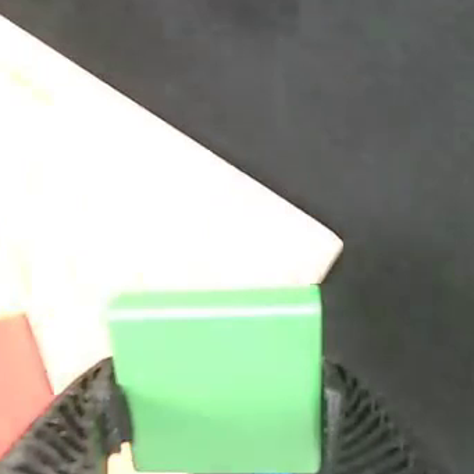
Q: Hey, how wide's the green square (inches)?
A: 1.5
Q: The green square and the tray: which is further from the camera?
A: tray
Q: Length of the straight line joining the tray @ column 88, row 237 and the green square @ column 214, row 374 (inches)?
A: 2.9
